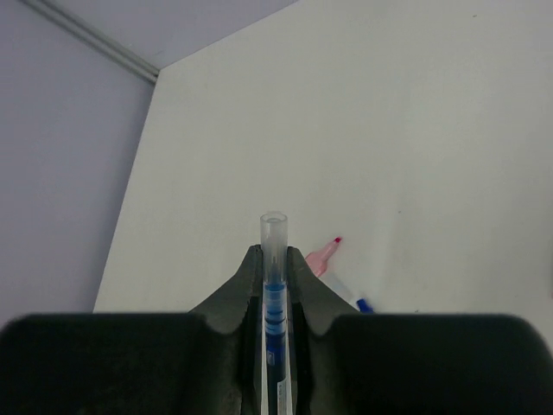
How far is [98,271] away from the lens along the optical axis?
71.9 centimetres

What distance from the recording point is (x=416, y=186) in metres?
0.345

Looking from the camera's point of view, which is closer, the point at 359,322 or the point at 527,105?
the point at 359,322

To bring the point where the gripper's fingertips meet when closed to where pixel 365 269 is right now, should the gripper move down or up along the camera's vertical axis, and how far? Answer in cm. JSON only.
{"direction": "down", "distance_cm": 4.1}

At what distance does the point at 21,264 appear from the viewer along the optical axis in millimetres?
611

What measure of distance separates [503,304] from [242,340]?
0.292m

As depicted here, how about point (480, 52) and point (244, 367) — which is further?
point (480, 52)

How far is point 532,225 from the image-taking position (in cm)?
27.5

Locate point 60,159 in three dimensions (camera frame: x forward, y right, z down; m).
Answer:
(0.663, -0.434, -0.102)

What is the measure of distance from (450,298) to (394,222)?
0.090m

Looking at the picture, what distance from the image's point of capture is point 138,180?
0.713 metres

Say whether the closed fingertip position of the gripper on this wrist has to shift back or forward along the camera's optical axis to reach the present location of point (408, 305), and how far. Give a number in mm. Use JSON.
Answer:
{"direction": "forward", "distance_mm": 168}

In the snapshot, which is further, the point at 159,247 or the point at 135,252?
the point at 135,252

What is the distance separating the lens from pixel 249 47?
603 mm

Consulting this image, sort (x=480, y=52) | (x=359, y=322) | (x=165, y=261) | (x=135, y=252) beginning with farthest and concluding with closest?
(x=135, y=252) → (x=165, y=261) → (x=480, y=52) → (x=359, y=322)

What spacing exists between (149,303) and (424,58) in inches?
21.19

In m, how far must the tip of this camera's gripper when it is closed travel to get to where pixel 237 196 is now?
0.367

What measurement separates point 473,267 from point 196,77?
612mm

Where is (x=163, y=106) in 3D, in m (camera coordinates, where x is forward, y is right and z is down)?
(0.738, -0.255, -0.229)

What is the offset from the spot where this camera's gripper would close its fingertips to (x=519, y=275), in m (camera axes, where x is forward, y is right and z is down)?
(0.122, 0.196, 0.033)

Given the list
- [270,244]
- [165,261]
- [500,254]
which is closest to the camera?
[270,244]

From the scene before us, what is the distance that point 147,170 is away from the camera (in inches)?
27.62

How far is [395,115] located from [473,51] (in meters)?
0.097

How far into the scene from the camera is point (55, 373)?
1.21 inches

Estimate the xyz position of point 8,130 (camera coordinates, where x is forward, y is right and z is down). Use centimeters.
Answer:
(59.8, -48.6, -14.5)

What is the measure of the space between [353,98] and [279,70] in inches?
6.38

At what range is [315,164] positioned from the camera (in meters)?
0.433
